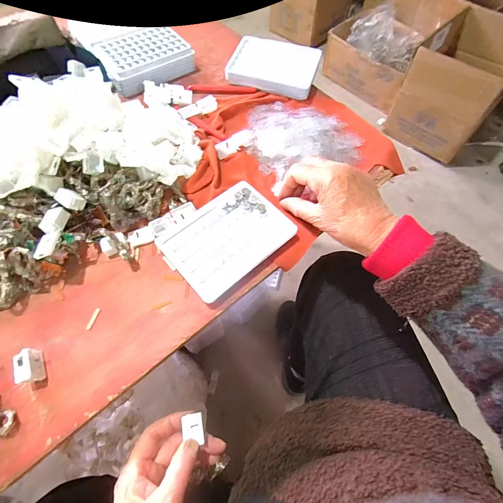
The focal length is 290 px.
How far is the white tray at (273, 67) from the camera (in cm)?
46.4
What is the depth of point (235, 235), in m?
0.322
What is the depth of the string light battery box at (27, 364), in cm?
26.2
